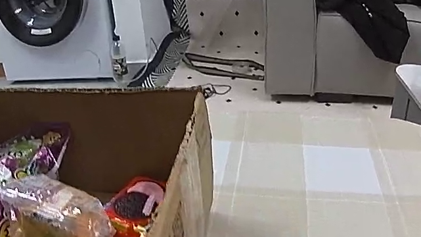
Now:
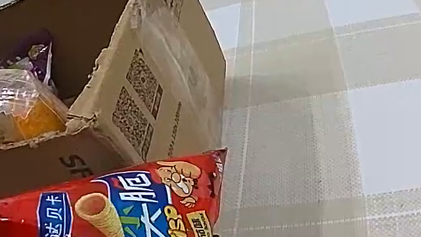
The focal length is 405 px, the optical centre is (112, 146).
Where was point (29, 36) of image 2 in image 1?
[50, 123]
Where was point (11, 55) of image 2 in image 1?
[27, 133]
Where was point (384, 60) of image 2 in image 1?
[342, 231]
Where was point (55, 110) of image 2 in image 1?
out of view
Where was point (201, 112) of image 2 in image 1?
out of view
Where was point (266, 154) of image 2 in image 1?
out of view
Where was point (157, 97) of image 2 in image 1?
out of view
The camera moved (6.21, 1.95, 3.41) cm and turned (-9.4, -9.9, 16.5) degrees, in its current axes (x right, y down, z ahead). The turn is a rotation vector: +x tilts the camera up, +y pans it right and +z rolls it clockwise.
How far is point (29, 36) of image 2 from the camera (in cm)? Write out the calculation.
In image 1: (50, 123)
Lens distortion: too large to triangulate
Depth by eye ≈ 31.6 cm
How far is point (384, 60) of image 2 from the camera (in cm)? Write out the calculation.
In image 1: (342, 231)
Lens distortion: too large to triangulate
Depth by eye ≈ 22.3 cm
